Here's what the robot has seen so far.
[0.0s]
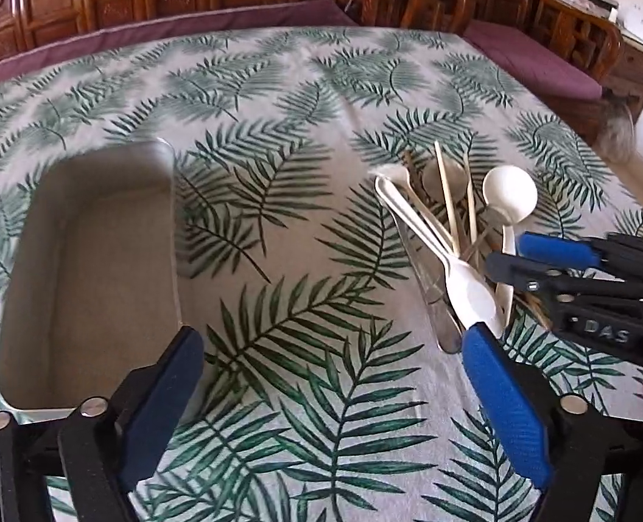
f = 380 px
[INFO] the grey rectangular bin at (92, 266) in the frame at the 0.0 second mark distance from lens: 0.251 m
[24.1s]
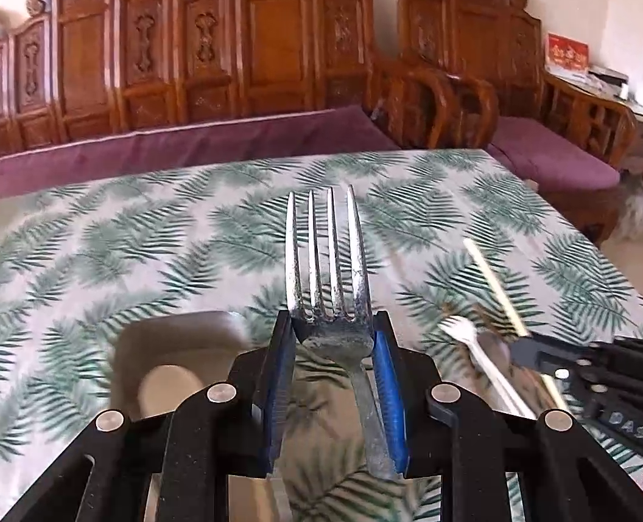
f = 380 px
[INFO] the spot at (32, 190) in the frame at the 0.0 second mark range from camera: 0.299 m
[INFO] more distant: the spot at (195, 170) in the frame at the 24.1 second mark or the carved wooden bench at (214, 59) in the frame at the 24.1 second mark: The carved wooden bench at (214, 59) in the frame at the 24.1 second mark
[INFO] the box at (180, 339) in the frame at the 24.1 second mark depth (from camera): 0.328 m
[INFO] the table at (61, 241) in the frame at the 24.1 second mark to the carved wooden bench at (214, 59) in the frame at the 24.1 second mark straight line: 0.904 m
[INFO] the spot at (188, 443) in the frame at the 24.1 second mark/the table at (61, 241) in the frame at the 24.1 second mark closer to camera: The spot at (188, 443) in the frame at the 24.1 second mark
